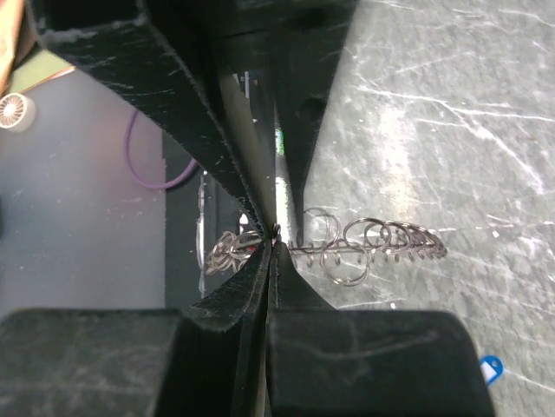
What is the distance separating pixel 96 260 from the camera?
48.1 cm

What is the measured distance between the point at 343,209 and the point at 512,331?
0.23 m

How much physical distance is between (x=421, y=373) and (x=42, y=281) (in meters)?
0.60

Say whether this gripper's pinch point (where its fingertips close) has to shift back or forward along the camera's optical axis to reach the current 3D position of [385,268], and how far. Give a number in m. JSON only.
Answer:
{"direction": "forward", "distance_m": 0.254}

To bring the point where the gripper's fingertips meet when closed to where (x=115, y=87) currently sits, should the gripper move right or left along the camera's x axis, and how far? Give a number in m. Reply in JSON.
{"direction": "left", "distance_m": 0.032}

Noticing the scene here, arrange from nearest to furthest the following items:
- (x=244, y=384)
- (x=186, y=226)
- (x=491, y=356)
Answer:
(x=244, y=384)
(x=491, y=356)
(x=186, y=226)

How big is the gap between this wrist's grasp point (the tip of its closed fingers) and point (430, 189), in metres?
0.32

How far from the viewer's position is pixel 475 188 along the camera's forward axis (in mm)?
400

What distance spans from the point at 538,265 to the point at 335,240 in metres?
0.23

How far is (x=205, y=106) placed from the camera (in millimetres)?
87

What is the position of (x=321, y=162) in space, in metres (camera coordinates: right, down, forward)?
(0.049, -0.057, 0.445)

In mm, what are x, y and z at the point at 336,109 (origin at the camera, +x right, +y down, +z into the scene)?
(70, -130, 455)

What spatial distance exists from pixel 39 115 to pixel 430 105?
0.60 metres

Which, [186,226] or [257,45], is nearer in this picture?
[257,45]

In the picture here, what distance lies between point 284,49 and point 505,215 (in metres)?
0.41

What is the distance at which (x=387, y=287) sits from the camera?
39.9 centimetres

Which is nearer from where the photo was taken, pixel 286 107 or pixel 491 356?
pixel 286 107

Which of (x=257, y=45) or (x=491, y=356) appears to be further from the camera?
(x=491, y=356)

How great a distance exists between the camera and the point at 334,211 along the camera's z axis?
429 mm

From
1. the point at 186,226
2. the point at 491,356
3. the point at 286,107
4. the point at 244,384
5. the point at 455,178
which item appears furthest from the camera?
the point at 186,226

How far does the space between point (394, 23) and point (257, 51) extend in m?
0.47

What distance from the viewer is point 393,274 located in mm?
400

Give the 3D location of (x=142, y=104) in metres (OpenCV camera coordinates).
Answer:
(-0.035, -0.025, 0.083)

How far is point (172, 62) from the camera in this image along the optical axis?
2.74 inches

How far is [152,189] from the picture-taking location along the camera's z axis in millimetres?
484

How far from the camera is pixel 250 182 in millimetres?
121

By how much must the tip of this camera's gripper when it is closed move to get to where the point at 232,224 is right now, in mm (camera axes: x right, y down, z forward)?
(-62, 5, 301)
